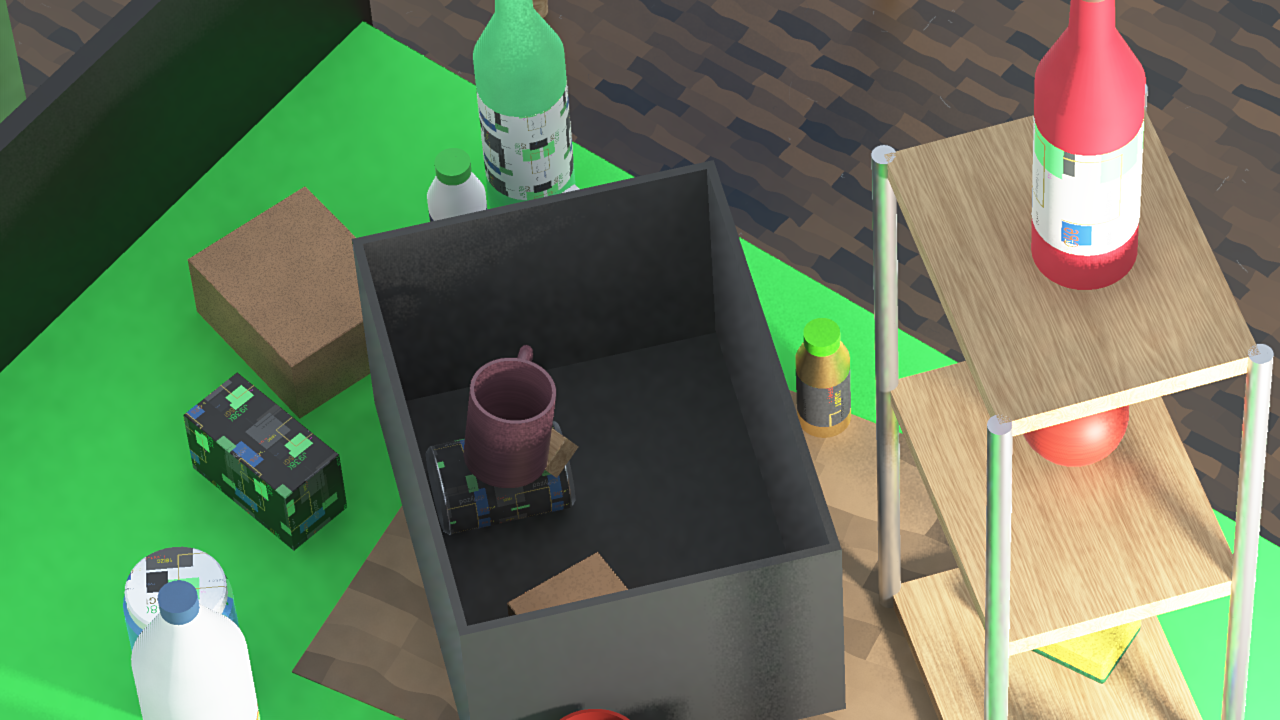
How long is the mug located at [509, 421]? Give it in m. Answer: 0.10 m.
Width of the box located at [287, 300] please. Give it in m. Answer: 0.13 m.
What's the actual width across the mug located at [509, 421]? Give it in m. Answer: 0.07 m.
